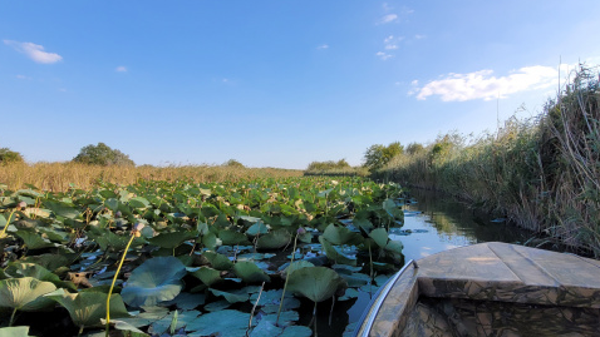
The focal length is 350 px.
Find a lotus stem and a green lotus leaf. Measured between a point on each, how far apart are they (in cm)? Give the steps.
Lotus stem: pixel (114, 281), depth ≈ 194.4 cm
Green lotus leaf: pixel (89, 306), depth ≈ 197.7 cm
Offset across the image ≈ 22.2 cm
Depth offset = 197.7 − 194.4 = 3.3 cm
Straight-line distance = √(offset across the image² + depth offset²) = √(22.2² + 3.3²) = 22.4 cm
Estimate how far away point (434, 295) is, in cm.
215.2
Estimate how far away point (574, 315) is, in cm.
212.3
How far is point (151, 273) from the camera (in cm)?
250.0
